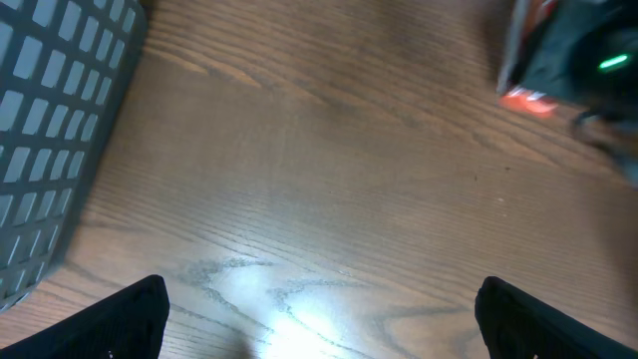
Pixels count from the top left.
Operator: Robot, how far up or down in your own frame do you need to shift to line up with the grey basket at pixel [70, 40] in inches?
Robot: 2.4 inches up
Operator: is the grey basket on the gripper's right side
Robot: No
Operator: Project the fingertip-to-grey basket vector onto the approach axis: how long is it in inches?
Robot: About 7.3 inches
